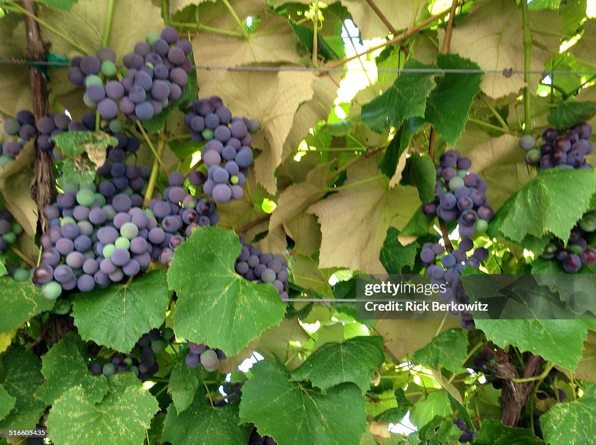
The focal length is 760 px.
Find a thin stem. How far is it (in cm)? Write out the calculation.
Pixel: (205, 28)
Endpoints: (170, 22), (244, 35)
Size in pixels = sqrt((244 - 170)^2 + (35 - 22)^2) = 75 px
Physical size ≈ 7.2 cm
Distance = focal length * physical size / size in pixels = 760 * 7.2 / 75 = 73.0 cm
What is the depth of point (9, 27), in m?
0.69
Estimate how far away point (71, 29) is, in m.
0.68
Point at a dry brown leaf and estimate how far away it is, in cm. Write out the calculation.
Pixel: (263, 108)
Endpoints: (245, 71), (276, 191)
Size in pixels = sqrt((276 - 245)^2 + (191 - 71)^2) = 124 px
Physical size ≈ 11.7 cm
Distance = focal length * physical size / size in pixels = 760 * 11.7 / 124 = 71.7 cm
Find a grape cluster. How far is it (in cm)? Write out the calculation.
Pixel: (468, 218)
Endpoints: (457, 152), (461, 323)
Size in pixels = sqrt((461 - 457)^2 + (323 - 152)^2) = 171 px
Physical size ≈ 16.2 cm
Distance = focal length * physical size / size in pixels = 760 * 16.2 / 171 = 72.0 cm
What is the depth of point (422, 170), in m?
0.73
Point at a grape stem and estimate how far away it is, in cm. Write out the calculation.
Pixel: (154, 170)
Endpoints: (145, 207), (163, 131)
Size in pixels = sqrt((163 - 145)^2 + (207 - 131)^2) = 78 px
Physical size ≈ 7.4 cm
Distance = focal length * physical size / size in pixels = 760 * 7.4 / 78 = 72.1 cm
